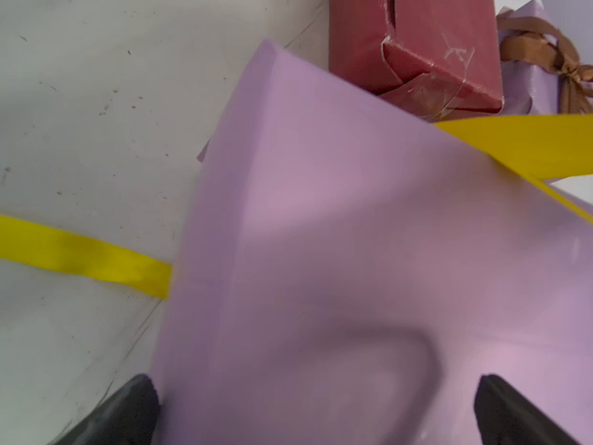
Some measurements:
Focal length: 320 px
Seen from the wrist camera, the tied brown bow located at (x=565, y=67) is offset from the fingertips by 246 millimetres right.
The along-axis distance from the fingertips to the tied brown bow located at (x=565, y=67) works out to 287 millimetres.
